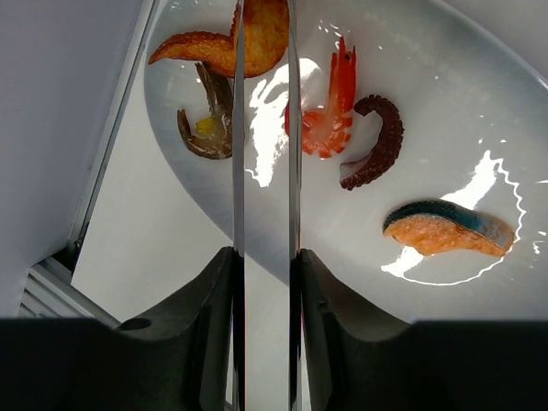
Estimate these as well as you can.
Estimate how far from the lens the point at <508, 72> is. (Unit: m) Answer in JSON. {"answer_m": 0.183}
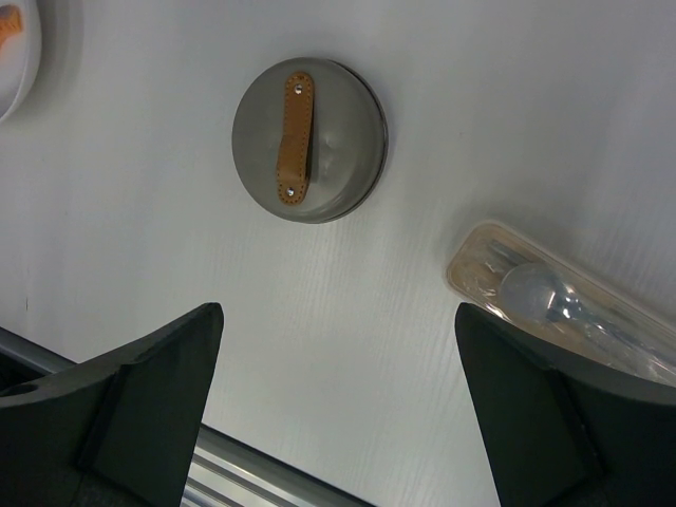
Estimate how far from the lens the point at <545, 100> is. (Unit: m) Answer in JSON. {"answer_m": 0.234}
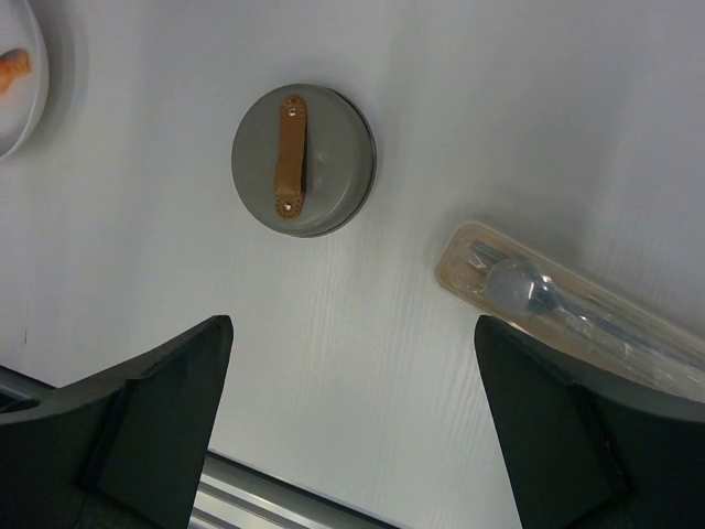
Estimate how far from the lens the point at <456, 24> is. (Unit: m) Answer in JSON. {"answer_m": 0.277}
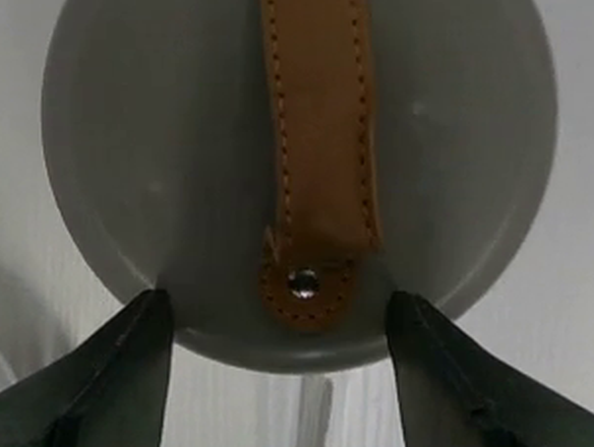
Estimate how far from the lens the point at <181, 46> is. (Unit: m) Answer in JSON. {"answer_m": 0.141}
